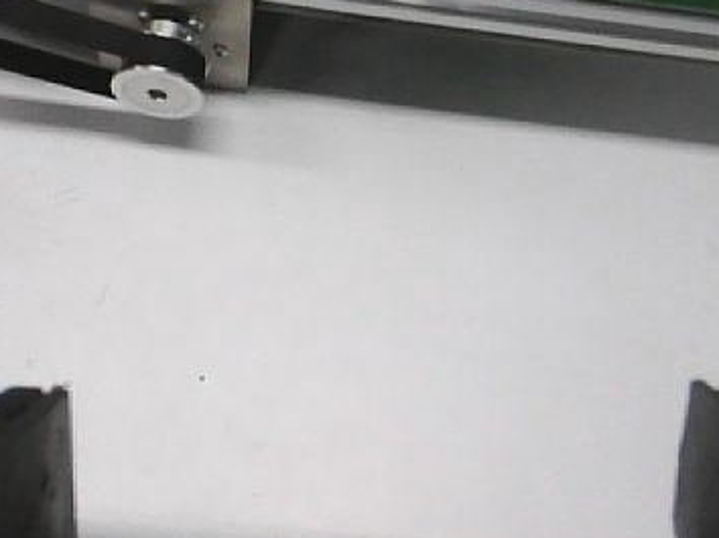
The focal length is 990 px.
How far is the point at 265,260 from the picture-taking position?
0.324m

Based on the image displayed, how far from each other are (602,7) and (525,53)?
0.074 m

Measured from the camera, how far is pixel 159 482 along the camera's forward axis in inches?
11.63

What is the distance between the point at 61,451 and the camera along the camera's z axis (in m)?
0.110

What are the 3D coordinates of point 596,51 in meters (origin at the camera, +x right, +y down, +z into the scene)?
(0.074, -0.068, 0.308)

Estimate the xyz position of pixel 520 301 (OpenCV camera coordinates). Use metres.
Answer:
(0.053, 0.011, 0.328)

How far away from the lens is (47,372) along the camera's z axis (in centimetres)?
30.4

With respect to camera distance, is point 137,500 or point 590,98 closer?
point 137,500

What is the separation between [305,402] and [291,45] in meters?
0.129

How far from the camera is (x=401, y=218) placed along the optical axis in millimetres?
334

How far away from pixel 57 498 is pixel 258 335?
20.5 cm

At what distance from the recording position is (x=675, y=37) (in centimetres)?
29.7

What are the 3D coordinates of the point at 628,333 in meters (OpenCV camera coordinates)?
(0.088, 0.021, 0.327)

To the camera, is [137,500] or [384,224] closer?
[137,500]

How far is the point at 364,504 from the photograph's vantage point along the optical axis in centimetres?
29.9

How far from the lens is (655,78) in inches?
14.33

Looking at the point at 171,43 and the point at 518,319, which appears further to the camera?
the point at 518,319

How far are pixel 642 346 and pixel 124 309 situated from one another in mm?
167

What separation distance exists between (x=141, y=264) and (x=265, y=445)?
70 mm

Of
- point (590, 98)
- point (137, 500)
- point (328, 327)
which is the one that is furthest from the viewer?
point (590, 98)

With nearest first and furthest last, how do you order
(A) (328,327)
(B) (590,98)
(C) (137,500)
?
(C) (137,500) → (A) (328,327) → (B) (590,98)

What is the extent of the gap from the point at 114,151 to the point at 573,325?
0.163 m

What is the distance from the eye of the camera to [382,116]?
0.348 metres
